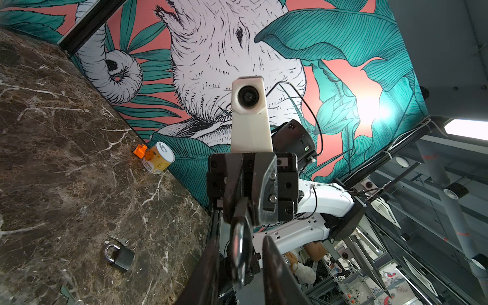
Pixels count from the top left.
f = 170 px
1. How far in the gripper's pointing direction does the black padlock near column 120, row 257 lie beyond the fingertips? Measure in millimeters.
Roughly 127 millimeters.
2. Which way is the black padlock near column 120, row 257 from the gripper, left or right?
Should be left.
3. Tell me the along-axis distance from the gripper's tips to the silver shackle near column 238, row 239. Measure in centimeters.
About 0.5 centimeters.
